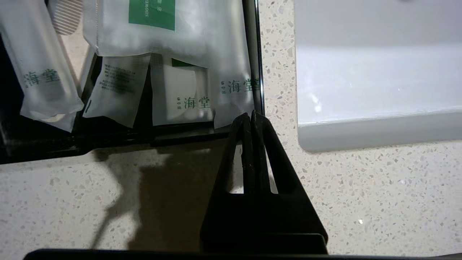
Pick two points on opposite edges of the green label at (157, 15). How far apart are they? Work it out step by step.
Real size ≈ 2.9 cm
Edge pixels: (128, 15), (174, 15)
Size in the image = 174 − 128 = 46 px
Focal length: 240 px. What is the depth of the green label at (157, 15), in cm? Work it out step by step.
Distance = focal length × real size / size in the image = 240 × 2.9 / 46 = 15.1 cm
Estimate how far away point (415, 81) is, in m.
0.375
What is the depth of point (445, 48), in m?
0.379
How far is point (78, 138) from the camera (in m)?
0.184
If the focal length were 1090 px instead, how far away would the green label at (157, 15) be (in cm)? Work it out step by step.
Distance = focal length × real size / size in the image = 1090 × 2.9 / 46 = 68.7 cm
